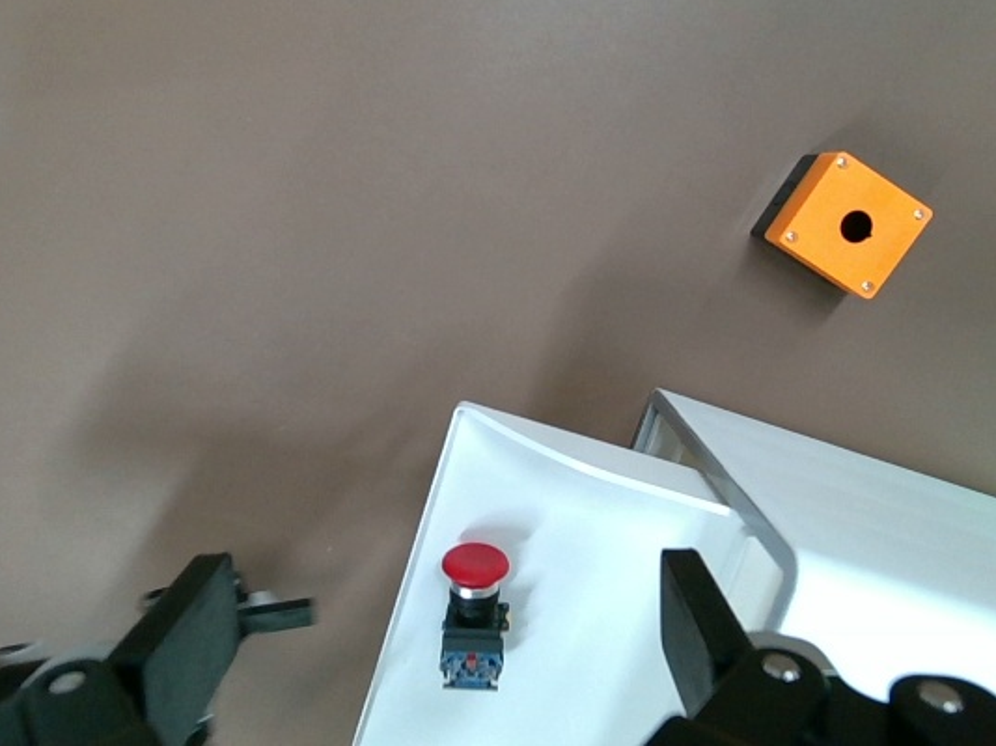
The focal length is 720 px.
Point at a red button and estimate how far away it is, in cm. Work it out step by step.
Pixel: (476, 567)
Edge pixels: (442, 566), (508, 566)
Size in pixels = 508 - 442 = 66 px
Real size: about 3.7 cm
Distance = focal length * real size / size in pixels = 720 * 3.7 / 66 = 40.4 cm
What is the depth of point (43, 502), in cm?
59.9
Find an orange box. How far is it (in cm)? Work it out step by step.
Pixel: (836, 215)
Edge pixels: (813, 267), (876, 174)
Size in pixels = sqrt((876 - 813)^2 + (267 - 174)^2) = 112 px
Real size: about 7.3 cm
Distance = focal length * real size / size in pixels = 720 * 7.3 / 112 = 46.9 cm
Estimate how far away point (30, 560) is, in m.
0.609
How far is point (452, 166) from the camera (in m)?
0.543
